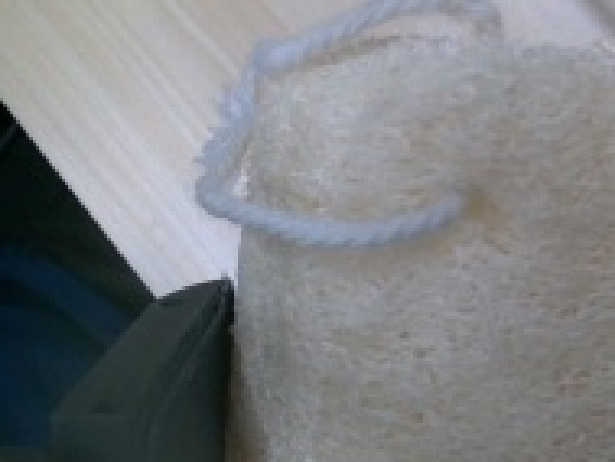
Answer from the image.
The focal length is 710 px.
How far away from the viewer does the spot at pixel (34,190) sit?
18.9 inches
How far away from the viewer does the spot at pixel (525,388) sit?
2.7 inches
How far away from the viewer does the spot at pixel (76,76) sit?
11.4 inches
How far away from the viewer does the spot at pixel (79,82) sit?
11.3 inches
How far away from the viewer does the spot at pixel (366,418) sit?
2.9 inches
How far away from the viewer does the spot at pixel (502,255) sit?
2.7 inches
